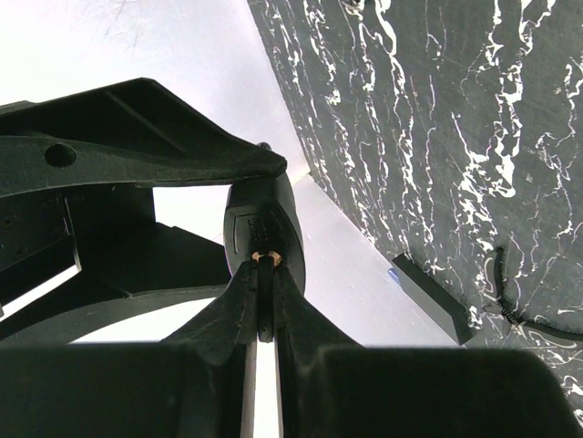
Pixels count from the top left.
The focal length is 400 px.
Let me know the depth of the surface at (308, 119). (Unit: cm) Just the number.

76.8

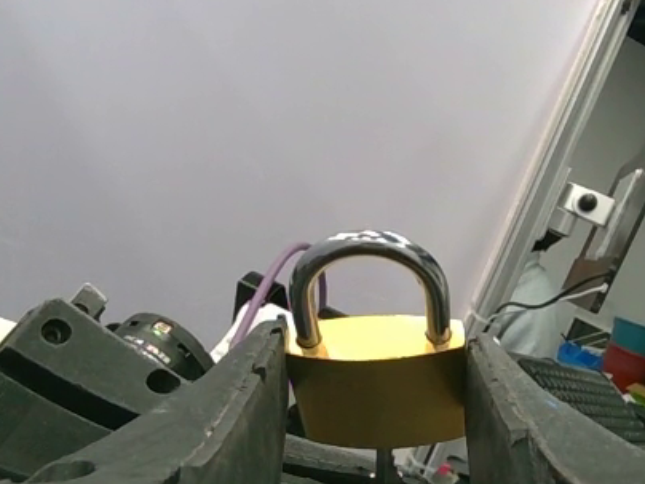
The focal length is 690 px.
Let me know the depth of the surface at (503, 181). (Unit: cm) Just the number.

87.7

